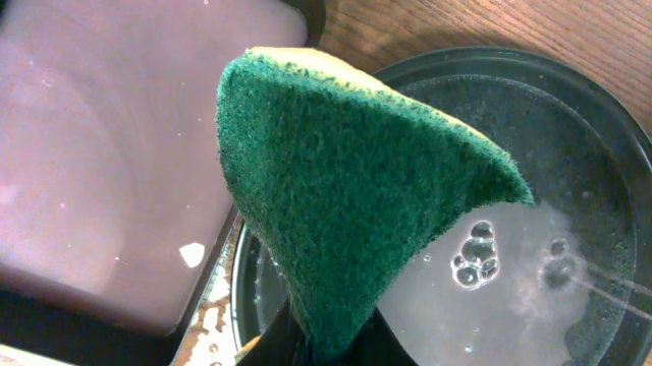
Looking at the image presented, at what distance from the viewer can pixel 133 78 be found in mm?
215

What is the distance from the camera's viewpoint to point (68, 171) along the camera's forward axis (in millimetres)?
218

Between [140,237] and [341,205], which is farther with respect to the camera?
[140,237]

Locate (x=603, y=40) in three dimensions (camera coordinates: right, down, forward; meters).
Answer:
(0.218, -0.114, 0.259)

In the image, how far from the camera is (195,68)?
0.219 m

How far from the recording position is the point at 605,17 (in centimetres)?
25.6

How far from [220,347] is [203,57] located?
212 mm

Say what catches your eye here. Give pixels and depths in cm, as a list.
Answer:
- large round glossy black tray (591, 122): 25.8 cm
- rectangular dark-brown tray (123, 153): 22.1 cm

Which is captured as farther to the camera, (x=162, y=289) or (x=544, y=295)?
(x=544, y=295)

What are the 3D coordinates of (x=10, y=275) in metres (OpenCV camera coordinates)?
(-0.215, 0.062, 0.222)

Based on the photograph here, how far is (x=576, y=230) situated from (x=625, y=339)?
116 mm

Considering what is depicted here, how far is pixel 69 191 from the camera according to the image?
0.720 ft

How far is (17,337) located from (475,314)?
0.319 meters

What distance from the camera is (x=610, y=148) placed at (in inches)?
10.42

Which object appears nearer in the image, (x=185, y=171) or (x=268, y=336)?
(x=268, y=336)

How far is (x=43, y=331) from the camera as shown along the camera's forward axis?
208 millimetres

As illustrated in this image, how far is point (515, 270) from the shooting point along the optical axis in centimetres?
27.3

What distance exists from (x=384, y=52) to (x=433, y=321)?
0.215 m
